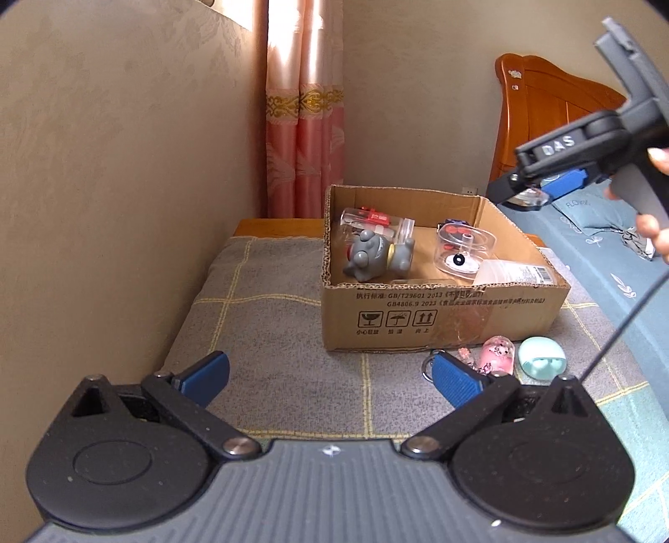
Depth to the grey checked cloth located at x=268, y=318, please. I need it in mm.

312mm

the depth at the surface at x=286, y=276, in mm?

368mm

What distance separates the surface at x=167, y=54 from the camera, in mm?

224mm

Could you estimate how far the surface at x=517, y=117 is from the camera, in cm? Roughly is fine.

100cm

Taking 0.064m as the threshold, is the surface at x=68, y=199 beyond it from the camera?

yes

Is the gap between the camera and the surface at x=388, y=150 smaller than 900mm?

no

